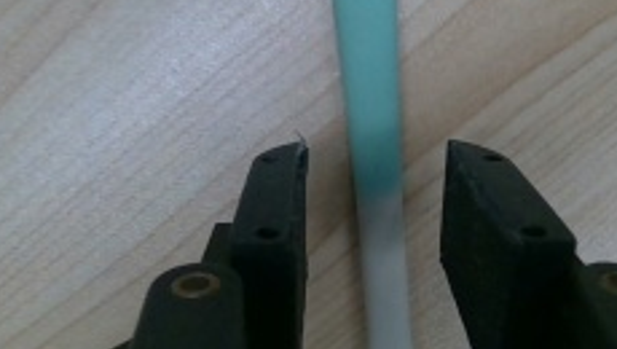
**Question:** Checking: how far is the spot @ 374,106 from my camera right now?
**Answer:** approx. 11.5 cm

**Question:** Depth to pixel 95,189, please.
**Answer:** approx. 12.4 cm

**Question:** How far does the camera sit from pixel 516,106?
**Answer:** approx. 11.7 cm

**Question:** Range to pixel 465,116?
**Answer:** approx. 11.8 cm

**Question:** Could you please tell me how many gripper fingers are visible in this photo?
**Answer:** There are two gripper fingers visible.

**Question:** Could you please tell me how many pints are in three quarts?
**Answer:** There are six pints in three quarts.

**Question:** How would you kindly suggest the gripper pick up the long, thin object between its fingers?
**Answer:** Close both fingers gently around its sides.

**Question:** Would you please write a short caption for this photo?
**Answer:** Gripper poised over a slender two-tone object

